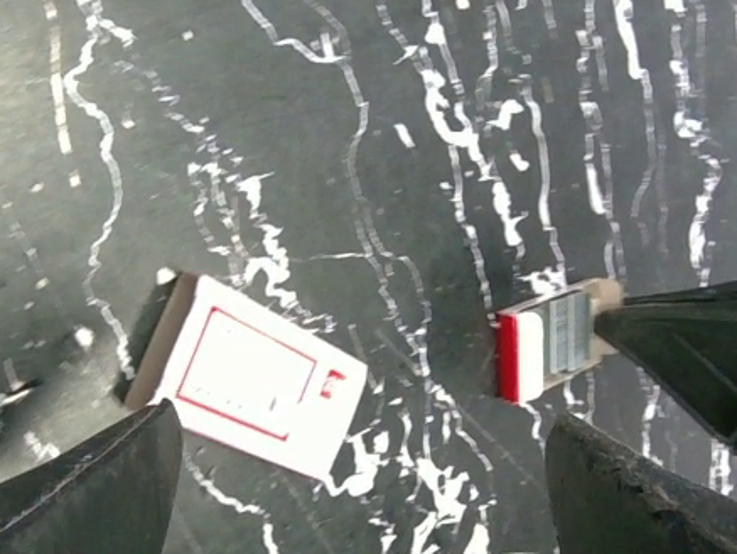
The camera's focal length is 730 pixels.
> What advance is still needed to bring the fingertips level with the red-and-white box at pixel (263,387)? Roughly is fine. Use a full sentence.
Ignoring sideways offset, the red-and-white box at pixel (263,387) is ahead of the fingertips along the tool axis by 4 cm.
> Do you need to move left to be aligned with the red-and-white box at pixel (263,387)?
yes
